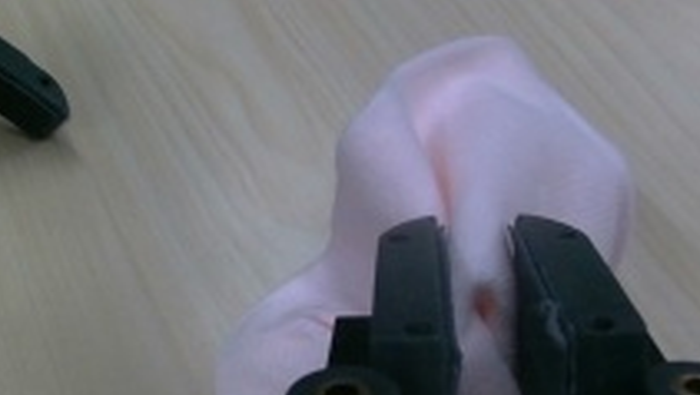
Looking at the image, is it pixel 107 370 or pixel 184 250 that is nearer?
pixel 107 370

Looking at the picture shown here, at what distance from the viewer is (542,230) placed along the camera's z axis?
0.097 m

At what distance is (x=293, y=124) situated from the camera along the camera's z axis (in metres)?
0.235

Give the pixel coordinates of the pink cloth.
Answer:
[492, 151]

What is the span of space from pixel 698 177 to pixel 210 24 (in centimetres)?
17.3

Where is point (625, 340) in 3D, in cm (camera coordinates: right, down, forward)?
(2.9, 1.5, 7.2)

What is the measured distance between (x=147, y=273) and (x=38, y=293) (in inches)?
1.16

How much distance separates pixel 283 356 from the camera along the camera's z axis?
0.162 meters

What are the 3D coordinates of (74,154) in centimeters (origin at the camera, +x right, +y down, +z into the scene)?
(-8.5, -1.3, 23.2)

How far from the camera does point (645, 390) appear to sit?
0.220 ft

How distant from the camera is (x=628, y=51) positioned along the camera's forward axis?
24.8 centimetres

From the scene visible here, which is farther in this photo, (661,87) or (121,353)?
(661,87)

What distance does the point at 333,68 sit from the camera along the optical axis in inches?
9.79

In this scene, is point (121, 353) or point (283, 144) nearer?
point (121, 353)

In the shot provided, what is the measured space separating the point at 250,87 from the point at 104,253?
0.240 feet

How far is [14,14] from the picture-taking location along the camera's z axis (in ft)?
0.892

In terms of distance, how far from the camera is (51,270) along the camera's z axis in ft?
0.682

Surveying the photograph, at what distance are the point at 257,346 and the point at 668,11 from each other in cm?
19.5
